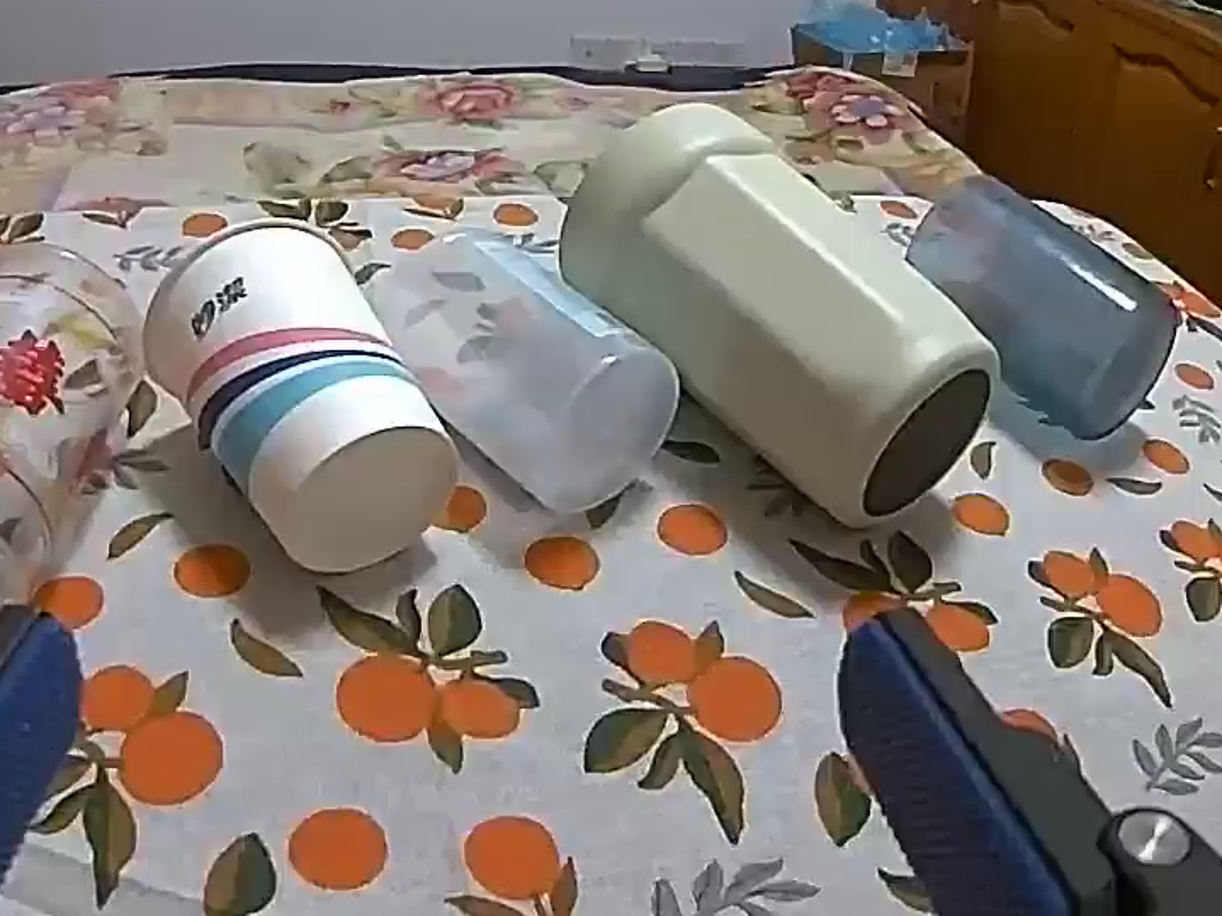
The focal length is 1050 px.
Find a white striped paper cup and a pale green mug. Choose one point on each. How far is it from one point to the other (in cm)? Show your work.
White striped paper cup: pixel (296, 396), depth ≈ 25.7 cm
Pale green mug: pixel (772, 328), depth ≈ 28.6 cm
Offset in the image plane ≈ 12.9 cm
Depth offset = 28.6 - 25.7 = 2.9 cm
Total distance = √(offset in the image plane² + depth offset²) = √(12.9² + 2.9²) = 13.2 cm
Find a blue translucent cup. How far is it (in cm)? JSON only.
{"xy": [1044, 303], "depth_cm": 33.6}
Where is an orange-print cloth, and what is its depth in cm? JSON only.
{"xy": [475, 906], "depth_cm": 19.2}
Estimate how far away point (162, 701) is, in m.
0.233
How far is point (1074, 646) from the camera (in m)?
0.255
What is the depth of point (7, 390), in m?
0.247
